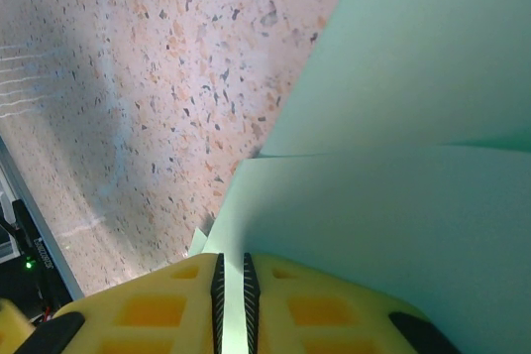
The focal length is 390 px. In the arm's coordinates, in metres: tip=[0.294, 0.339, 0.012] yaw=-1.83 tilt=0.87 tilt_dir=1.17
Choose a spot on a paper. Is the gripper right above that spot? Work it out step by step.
Paper: pixel (436, 227)
Going straight down, the gripper lands at: (248, 263)
Gap right in the image: about 0.040 m
Gap up in the image: about 0.030 m
Image right, in the arm's axes = (cos(yaw), sin(yaw)) = (cos(-1.83), sin(-1.83)) = (-0.256, -0.967)
Image up, in the arm's axes = (-sin(yaw), cos(yaw)) = (0.967, -0.256)
Move = gap right * image right + gap up * image up = 0.040 * (-0.256, -0.967) + 0.030 * (0.967, -0.256) = (0.019, -0.046) m
New position = tip + move = (0.294, 0.339) + (0.019, -0.046) = (0.313, 0.293) m
Length of the move = sqrt(0.019^2 + (-0.046)^2) = 0.050 m
Lined up (within 0.02 m)? 0.050 >= 0.02, so no
